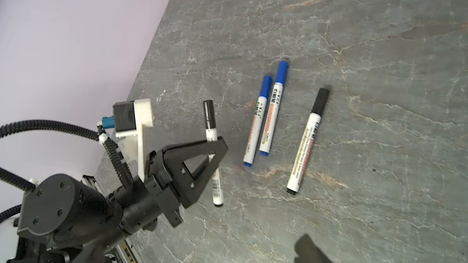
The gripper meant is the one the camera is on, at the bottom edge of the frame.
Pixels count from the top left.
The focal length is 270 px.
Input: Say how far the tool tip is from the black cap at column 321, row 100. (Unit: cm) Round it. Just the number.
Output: 31
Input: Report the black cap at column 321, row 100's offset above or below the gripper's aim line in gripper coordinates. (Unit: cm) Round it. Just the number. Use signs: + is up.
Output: -6
